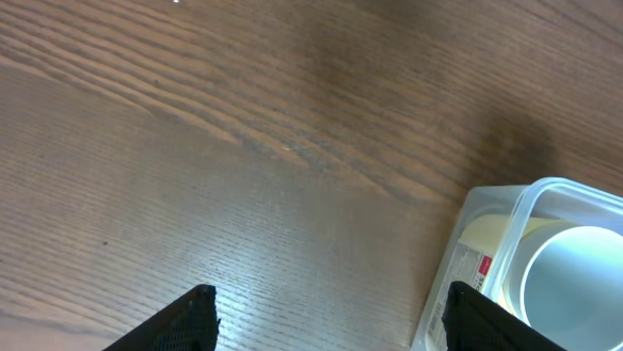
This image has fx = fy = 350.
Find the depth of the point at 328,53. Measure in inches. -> 11.5 inches
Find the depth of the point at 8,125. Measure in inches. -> 11.2 inches
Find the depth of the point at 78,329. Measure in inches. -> 11.4 inches
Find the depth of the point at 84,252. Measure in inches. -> 11.3 inches
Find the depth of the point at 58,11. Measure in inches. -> 11.2 inches
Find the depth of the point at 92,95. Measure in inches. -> 11.3 inches
